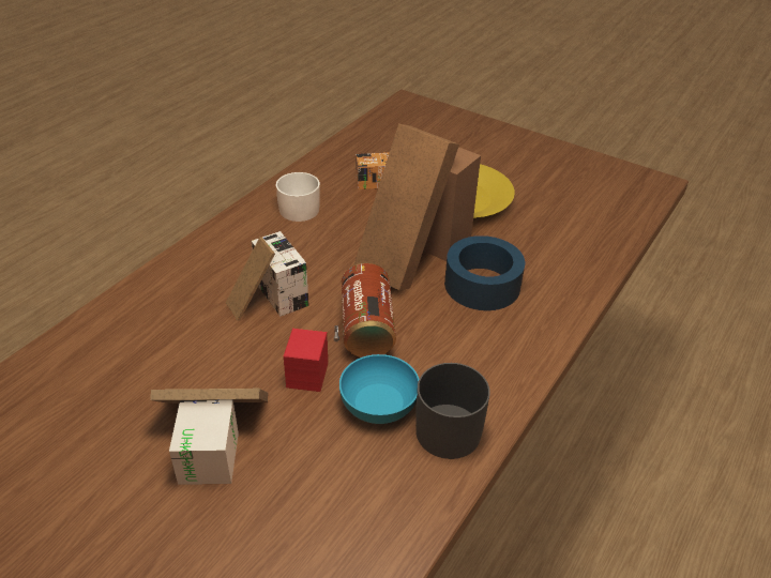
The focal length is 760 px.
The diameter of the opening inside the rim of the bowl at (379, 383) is 9.1cm.
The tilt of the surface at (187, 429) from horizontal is 0°.
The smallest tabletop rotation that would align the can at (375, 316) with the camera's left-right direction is 86°.
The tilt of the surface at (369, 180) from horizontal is 90°.
